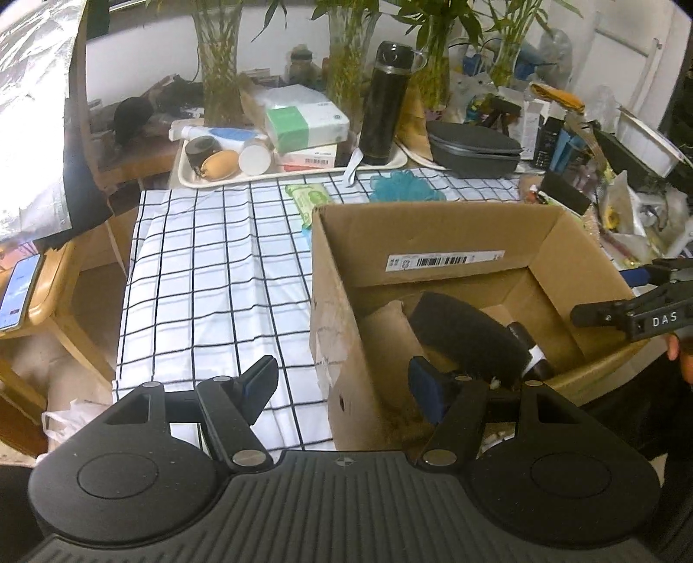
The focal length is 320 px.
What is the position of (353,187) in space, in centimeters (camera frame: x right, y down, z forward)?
(1.7, -17.2, 53.1)

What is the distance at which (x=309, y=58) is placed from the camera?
2.633 ft

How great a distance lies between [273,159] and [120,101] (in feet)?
2.672

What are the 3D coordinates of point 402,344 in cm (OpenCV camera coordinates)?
(5.4, 5.2, 29.0)

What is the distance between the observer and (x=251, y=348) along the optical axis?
31.9cm

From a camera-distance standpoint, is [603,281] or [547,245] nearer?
[603,281]

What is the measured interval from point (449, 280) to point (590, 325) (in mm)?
150

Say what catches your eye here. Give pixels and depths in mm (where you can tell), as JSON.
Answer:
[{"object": "teal bath sponge", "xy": [405, 186], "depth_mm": 384}, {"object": "open cardboard box", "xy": [438, 243], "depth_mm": 265}, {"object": "black flask", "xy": [386, 104], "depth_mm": 495}, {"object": "green tissue pack", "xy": [310, 197], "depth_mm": 461}, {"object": "phone", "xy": [17, 290]}, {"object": "white tray", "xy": [249, 178], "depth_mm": 491}]

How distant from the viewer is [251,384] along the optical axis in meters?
0.111

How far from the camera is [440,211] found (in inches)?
9.58

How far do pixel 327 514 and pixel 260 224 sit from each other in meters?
0.439

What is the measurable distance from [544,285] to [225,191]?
47.7 centimetres

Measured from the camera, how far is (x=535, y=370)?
28.8 cm

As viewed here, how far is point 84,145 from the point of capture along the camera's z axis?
47.8cm

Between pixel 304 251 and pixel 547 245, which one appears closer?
pixel 547 245

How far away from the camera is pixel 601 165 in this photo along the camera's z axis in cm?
53.2

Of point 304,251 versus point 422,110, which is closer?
point 304,251

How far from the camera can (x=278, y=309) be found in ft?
1.171
